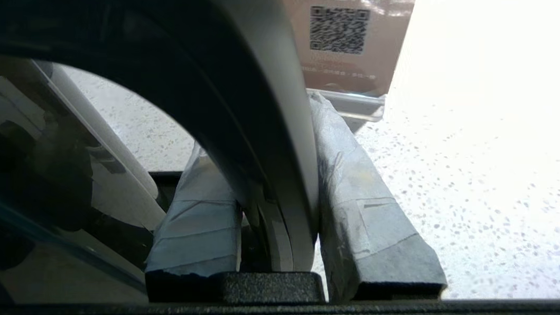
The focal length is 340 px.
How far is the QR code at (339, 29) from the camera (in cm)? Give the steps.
Physical size ≈ 4.5 cm
Opposite edges: (309, 27), (366, 32)
Apparent size = √((366 − 309)² + (32 − 27)²) = 57 px
Distance = focal length × physical size ÷ apparent size = 340 × 4.5 ÷ 57 = 26.8 cm
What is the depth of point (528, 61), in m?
0.33
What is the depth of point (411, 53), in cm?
35.8
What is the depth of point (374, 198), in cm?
7.8
